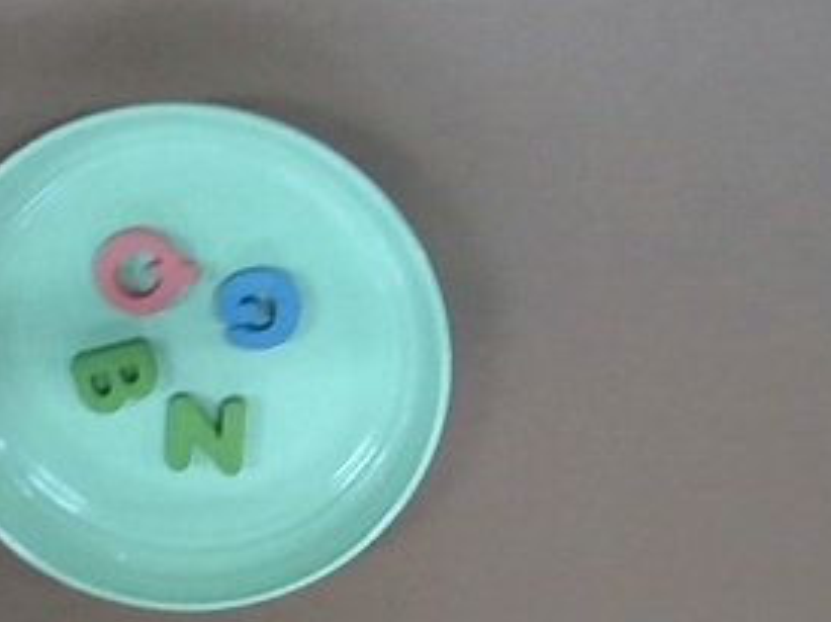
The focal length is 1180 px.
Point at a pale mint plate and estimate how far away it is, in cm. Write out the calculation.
Position in the image: (156, 499)
Opposite edges: (181, 104), (181, 608)
Span in pixels = 608 − 104 = 504 px
Physical span ≈ 19.8 cm
Depth = focal length × physical span / span in pixels = 1180 × 19.8 / 504 = 46.4 cm
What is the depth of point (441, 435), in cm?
46.9
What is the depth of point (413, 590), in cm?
48.8
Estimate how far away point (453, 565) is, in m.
0.485
